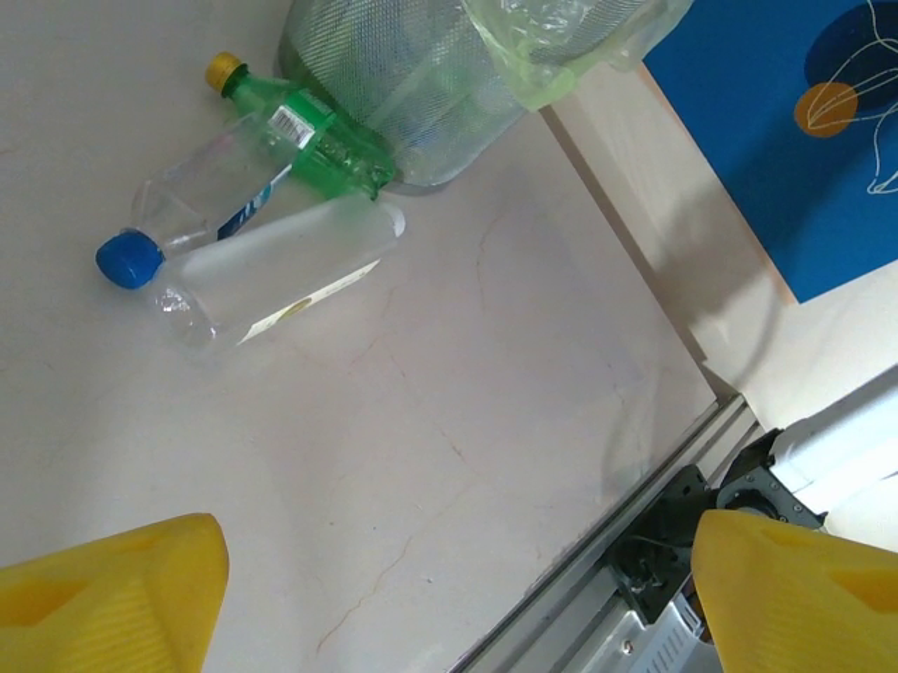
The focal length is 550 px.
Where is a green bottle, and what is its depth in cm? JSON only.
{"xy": [341, 157], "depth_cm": 44.2}
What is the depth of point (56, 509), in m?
0.276
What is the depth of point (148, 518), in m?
0.297
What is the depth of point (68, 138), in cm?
36.3
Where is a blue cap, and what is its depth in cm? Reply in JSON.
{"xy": [129, 258], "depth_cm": 31.5}
